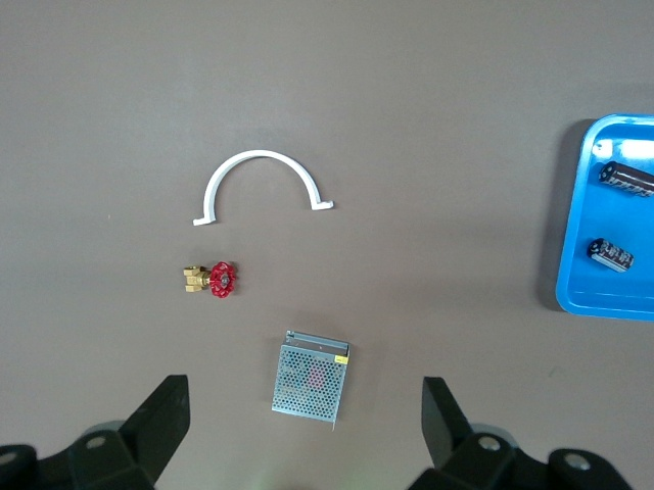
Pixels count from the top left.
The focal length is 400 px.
Need the left-right offset of the red valve located at x=213, y=278 wrt the fingertips. 15.5 centimeters left
I need the approach-axis distance from the fingertips to the white curved clip. 39.5 centimeters
